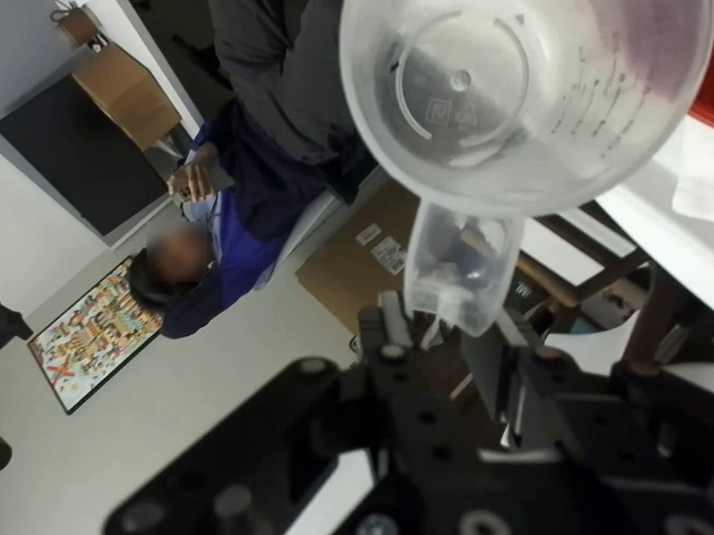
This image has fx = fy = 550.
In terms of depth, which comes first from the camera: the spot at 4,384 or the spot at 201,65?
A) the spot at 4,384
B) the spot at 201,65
B)
